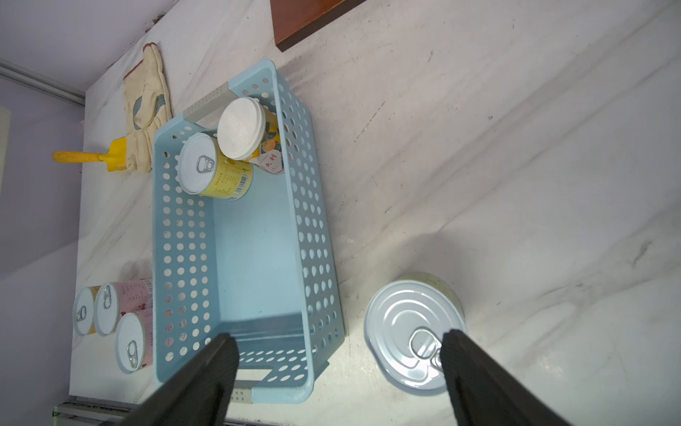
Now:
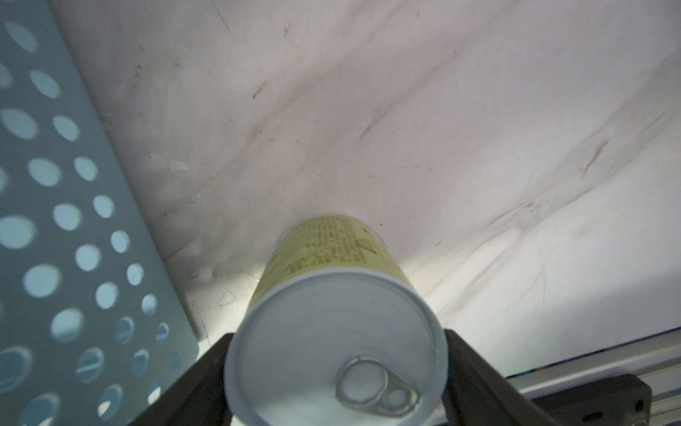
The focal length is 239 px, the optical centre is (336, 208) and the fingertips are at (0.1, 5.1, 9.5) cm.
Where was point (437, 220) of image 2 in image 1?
[495, 286]
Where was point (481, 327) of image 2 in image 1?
[555, 391]
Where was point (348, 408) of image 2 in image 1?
[415, 358]
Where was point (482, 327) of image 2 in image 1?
[557, 391]
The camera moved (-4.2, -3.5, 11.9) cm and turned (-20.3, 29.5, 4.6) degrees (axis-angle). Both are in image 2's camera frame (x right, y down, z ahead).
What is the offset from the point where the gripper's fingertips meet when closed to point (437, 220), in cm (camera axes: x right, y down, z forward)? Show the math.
Match in image 1: (495, 286)
Lens distortion: small
With the camera's turn undone = (495, 286) rotated by (20.3, -29.5, -4.6) degrees = (351, 186)
Disparity in x = 351 - 437 = -86 px
Pixels from centre = 351 - 336 = 15 px
Depth = (focal length · move right - pixels from centre · move ahead) / disparity = (239 · (-4.2) - 15 · 11.9) / (-86) = (-1003.8 - 178.5) / (-86) = -1182.3 / (-86) = 13.7 cm
Right of the camera = (x - centre x) · depth / focal length = (437 - 336) · 13.7 / 239 = 5.8 cm
Down from the camera = (y - centre y) · depth / focal length = (220 - 208) · 13.7 / 239 = 0.7 cm
From the fingertips = (right, down, depth) - fingertips = (5.8, 0.7, 13.7) - (0.1, 5.1, 9.5) = (5.7, -4.4, 4.2) cm
Is that point where the fingertips would close? no
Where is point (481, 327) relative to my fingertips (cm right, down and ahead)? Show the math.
Match in image 1: (555, 391)
Lens distortion: small
With the camera's turn undone = (555, 391) rotated by (20.3, -29.5, -4.6) degrees = (382, 249)
Disparity in x = 382 - 481 = -99 px
Pixels from centre = 382 - 336 = 46 px
Depth = (focal length · move right - pixels from centre · move ahead) / disparity = (239 · (-4.2) - 46 · 11.9) / (-99) = (-1003.8 - 547.4) / (-99) = -1551.2 / (-99) = 15.7 cm
Right of the camera ≈ 9.5 cm
Down from the camera ≈ 7.3 cm
From the fingertips = (right, down, depth) - fingertips = (9.5, 7.3, 15.7) - (0.1, 5.1, 9.5) = (9.4, 2.2, 6.2) cm
Is that point where the fingertips would close? no
